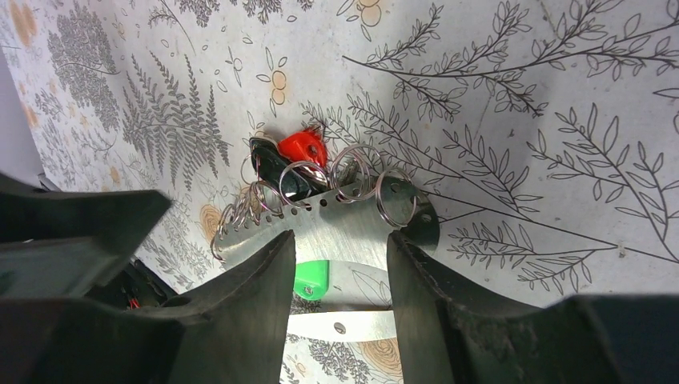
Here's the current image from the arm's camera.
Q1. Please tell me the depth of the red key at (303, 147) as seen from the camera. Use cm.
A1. 16.4

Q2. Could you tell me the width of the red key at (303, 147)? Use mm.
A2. 15

